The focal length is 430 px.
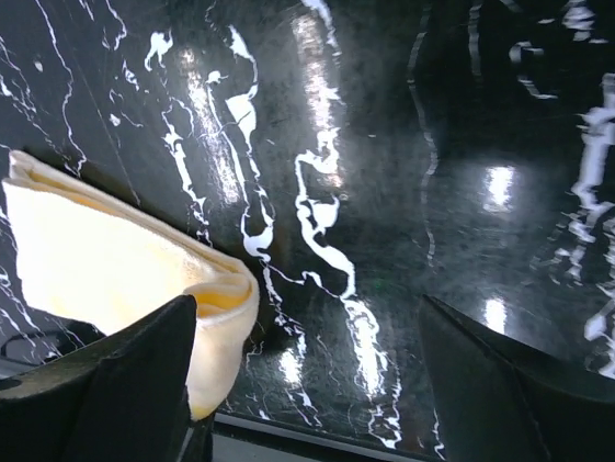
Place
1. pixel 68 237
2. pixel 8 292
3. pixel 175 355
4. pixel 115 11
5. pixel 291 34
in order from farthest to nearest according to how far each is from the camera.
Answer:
pixel 8 292 → pixel 68 237 → pixel 115 11 → pixel 291 34 → pixel 175 355

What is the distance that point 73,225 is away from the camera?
0.279 metres

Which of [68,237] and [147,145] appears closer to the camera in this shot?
[147,145]

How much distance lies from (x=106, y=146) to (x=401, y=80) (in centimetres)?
17.0

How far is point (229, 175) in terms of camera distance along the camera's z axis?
0.737 feet

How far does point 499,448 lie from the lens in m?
0.084

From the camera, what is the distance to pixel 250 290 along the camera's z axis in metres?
0.253

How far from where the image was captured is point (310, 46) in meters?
0.175

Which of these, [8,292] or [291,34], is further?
[8,292]

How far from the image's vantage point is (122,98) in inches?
8.79

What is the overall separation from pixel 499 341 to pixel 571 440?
38mm

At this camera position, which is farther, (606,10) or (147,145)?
(147,145)

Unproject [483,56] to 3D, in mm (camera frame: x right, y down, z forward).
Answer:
(63, -62, 154)

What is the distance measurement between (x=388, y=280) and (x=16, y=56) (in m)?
0.232

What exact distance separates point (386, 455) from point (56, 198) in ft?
0.965

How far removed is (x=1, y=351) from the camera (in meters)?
0.487

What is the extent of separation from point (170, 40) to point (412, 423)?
268mm

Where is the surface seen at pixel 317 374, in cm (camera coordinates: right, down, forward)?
(0.7, 9.9, 29.3)

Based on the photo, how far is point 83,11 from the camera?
20.4cm

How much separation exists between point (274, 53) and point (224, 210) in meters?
0.092

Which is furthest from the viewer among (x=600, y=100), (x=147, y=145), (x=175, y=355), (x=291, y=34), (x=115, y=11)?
(x=147, y=145)

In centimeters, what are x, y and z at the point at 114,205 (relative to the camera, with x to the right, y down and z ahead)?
(-11.8, -1.5, 26.4)

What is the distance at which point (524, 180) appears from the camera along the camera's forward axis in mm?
172
